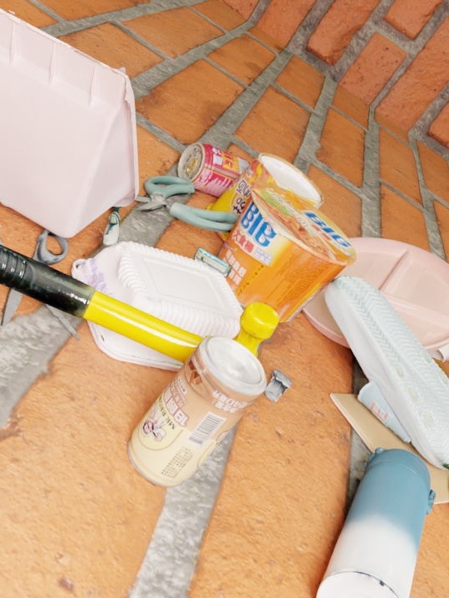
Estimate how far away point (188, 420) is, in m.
0.548
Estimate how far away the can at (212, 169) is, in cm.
110.1
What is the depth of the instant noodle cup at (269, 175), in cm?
104.1
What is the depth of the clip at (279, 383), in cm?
78.8
